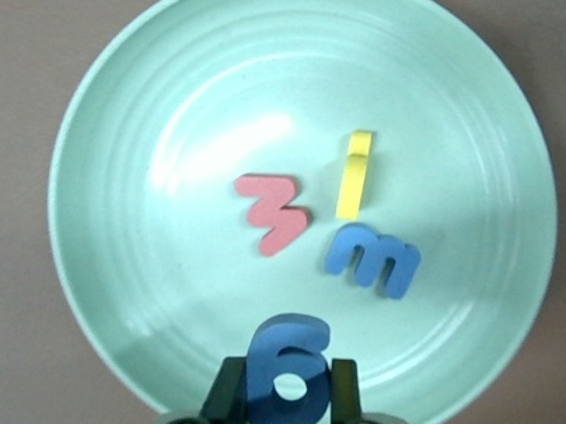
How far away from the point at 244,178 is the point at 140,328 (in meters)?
0.08

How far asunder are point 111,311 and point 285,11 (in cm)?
14.5

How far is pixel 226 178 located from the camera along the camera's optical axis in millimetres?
235

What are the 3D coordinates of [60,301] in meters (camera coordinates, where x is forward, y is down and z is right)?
(0.265, 0.042, -0.105)

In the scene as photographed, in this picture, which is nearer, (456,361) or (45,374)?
(456,361)

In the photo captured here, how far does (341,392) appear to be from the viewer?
0.14 meters

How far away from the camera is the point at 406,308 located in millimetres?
233

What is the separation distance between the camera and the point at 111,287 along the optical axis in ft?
0.79

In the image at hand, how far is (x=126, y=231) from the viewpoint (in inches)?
9.48

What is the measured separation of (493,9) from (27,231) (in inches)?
8.93

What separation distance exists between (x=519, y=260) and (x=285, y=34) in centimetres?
12.9

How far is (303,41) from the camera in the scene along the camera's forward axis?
0.21 meters

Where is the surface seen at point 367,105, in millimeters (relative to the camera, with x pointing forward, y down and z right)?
(219, -43, 35)

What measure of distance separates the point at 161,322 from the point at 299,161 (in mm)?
95

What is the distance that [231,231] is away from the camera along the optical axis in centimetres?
23.9

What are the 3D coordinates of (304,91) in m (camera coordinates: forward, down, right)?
(0.222, -0.049, 0.009)

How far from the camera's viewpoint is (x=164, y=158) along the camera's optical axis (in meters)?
0.24

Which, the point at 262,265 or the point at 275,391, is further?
the point at 262,265

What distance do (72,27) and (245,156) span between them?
9.3 centimetres

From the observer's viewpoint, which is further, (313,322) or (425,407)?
(425,407)

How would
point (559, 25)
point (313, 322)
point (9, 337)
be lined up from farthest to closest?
1. point (9, 337)
2. point (559, 25)
3. point (313, 322)

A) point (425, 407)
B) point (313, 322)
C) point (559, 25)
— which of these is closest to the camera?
point (313, 322)

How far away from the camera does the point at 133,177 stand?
0.24 metres
